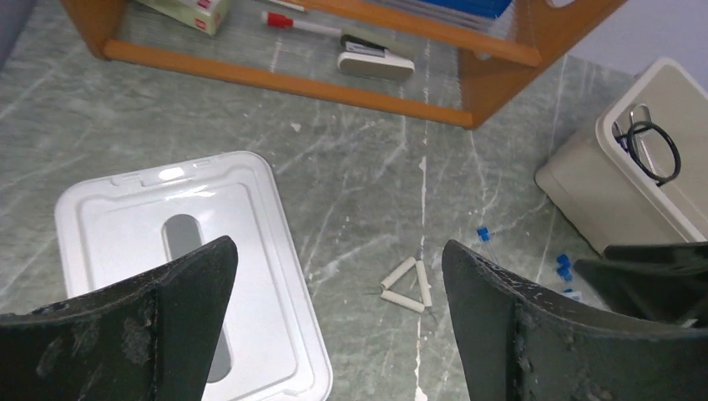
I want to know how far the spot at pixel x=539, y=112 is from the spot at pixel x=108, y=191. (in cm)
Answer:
Around 61.6 centimetres.
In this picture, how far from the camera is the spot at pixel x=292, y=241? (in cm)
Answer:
Close to 40.7 centimetres.
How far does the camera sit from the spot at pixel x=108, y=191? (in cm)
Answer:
It's about 36.9 centimetres away.
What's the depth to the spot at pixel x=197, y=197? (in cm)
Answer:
39.2 centimetres.
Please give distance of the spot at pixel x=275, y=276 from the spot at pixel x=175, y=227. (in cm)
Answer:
I'd say 11.6 centimetres.
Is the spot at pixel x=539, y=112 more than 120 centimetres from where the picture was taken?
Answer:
no
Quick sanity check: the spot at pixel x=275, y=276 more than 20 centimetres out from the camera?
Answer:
yes
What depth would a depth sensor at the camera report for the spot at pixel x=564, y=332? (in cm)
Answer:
The spot at pixel x=564, y=332 sits about 6.3 centimetres away.
